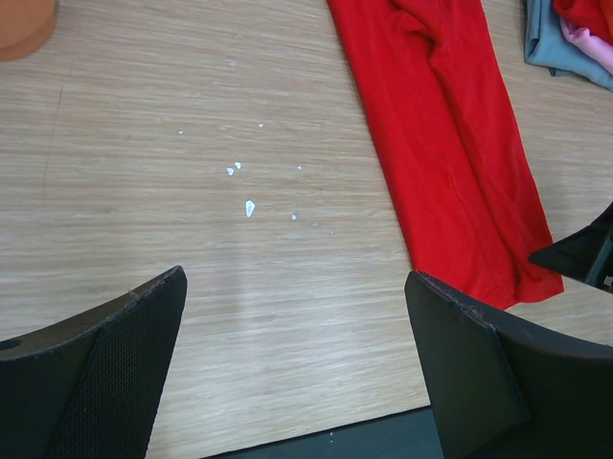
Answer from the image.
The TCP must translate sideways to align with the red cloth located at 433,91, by seventeen centimetres to the right.
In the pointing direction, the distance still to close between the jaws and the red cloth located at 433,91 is thirty-six centimetres.
